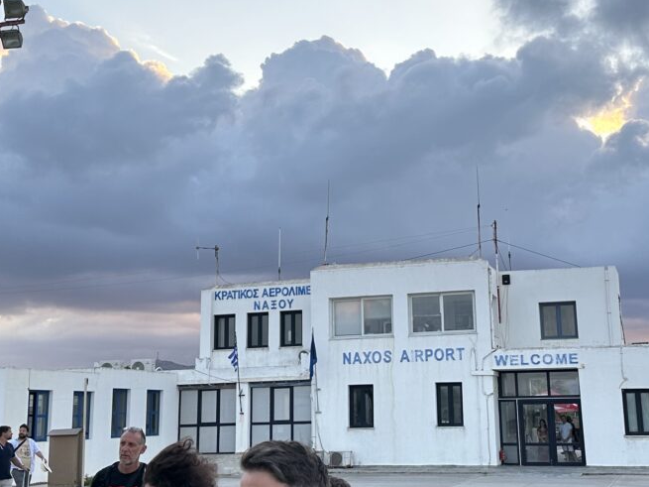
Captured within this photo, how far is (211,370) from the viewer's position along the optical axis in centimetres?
3689

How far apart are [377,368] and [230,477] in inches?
257

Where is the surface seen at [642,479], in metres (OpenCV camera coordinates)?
(9.44, 7.01, 26.38)

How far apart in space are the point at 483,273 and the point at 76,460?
15.5 meters

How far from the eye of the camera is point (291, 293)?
1432 inches

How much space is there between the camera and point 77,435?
84.2 ft

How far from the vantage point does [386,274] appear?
34.2 metres

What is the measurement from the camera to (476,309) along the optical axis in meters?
32.8

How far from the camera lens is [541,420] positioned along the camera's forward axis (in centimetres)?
3217

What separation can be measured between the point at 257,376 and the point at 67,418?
8.03 metres

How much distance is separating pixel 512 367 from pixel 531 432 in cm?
253

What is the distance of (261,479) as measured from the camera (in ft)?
8.60

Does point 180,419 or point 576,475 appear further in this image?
point 180,419

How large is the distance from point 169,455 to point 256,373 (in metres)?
32.2

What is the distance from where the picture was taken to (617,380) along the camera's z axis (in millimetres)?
30443

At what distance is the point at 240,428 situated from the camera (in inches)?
1409

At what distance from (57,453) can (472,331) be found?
48.7 feet

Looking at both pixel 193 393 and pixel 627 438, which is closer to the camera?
pixel 627 438

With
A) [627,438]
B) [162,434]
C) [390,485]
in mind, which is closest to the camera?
[390,485]

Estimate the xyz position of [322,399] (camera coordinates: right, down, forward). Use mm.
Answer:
(-31, 5891, 34189)

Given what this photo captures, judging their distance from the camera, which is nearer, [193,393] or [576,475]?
[576,475]

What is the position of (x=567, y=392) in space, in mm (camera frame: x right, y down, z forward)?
(8665, 5316, 31745)

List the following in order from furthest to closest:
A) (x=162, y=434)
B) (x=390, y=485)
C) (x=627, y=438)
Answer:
(x=162, y=434) → (x=627, y=438) → (x=390, y=485)
